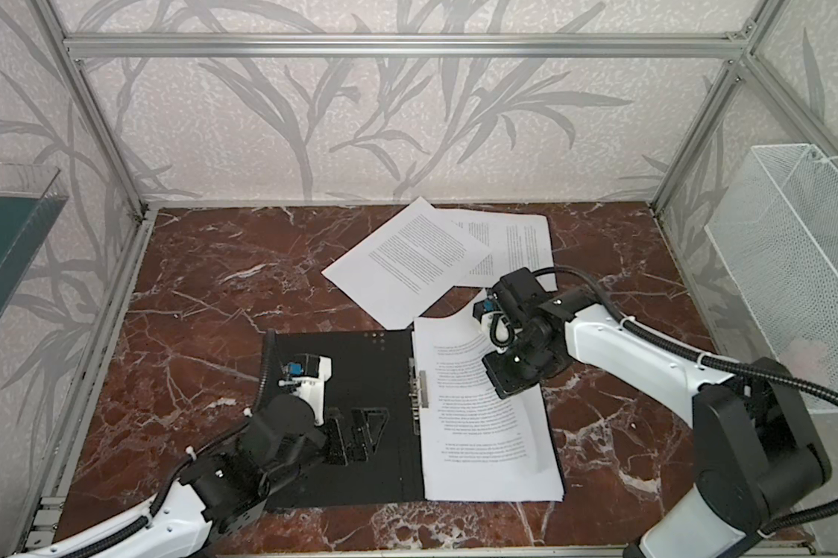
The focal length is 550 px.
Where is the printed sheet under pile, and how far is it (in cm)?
(405, 268), 112.4 cm
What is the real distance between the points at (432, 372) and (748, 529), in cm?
54.8
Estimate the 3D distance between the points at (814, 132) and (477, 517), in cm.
76.9
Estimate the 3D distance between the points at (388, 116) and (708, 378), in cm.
77.4
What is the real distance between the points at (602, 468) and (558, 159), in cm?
64.1
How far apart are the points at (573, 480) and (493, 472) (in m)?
0.131
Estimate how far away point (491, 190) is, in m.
1.260
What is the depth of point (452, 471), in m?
0.851
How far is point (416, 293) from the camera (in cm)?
108.8
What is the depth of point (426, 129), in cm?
113.6
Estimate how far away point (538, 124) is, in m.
1.127
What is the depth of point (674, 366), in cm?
52.5
